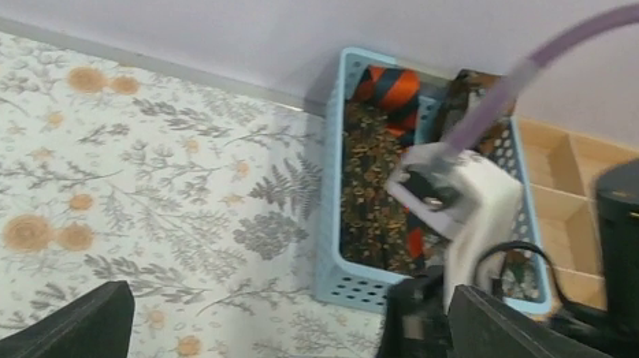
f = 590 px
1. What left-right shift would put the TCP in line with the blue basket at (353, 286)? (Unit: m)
right by 0.047 m
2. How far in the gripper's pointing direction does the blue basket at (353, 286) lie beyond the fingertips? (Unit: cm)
approx. 21.3 cm
